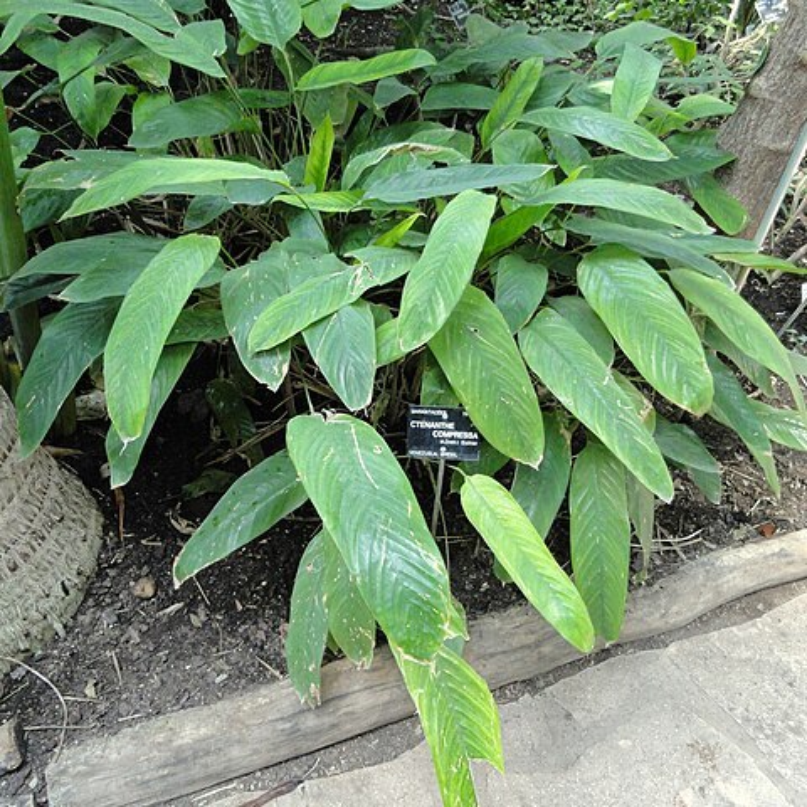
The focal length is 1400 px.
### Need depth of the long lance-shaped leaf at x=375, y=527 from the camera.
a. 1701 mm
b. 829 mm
a

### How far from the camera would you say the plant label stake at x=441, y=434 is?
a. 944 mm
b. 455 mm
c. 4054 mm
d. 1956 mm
d

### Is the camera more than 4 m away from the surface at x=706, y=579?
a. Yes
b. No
b

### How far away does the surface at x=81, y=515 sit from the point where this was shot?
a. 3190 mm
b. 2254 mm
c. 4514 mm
b

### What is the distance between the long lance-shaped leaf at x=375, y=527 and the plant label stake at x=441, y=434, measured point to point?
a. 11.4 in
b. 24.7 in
a

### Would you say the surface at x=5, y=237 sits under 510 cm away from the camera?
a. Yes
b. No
a

